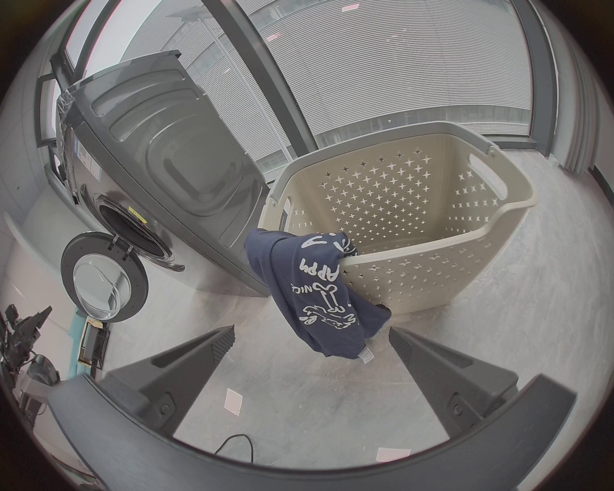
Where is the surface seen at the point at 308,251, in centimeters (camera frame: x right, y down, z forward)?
(0.1, 0.7, 15.6)

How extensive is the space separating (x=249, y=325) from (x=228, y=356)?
14.9cm

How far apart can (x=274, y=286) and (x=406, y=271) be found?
165mm

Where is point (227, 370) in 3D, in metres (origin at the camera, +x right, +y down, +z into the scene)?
(-0.289, 0.451, 0.471)

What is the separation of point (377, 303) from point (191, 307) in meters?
0.924

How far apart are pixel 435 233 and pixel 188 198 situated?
2.157ft

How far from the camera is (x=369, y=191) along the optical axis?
1.228 feet

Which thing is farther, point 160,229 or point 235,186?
point 235,186

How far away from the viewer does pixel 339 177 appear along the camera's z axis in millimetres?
356

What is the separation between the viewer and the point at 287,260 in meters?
0.166

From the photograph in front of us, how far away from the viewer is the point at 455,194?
0.277 metres

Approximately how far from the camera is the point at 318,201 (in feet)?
1.322

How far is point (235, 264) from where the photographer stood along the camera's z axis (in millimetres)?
448

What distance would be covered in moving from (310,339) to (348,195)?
331mm

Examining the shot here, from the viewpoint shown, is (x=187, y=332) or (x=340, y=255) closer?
(x=340, y=255)

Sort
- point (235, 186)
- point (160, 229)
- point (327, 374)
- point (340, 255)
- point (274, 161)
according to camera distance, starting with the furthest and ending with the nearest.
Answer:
point (274, 161) > point (235, 186) > point (327, 374) > point (160, 229) > point (340, 255)

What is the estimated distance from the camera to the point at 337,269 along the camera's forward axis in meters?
0.147

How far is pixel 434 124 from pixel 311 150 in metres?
0.637

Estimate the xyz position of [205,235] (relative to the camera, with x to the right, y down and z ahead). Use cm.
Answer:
(-25.3, -2.4, 37.0)

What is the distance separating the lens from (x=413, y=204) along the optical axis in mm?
376

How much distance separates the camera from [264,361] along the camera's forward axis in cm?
44.8

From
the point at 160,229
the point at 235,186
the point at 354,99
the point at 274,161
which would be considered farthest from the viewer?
the point at 274,161
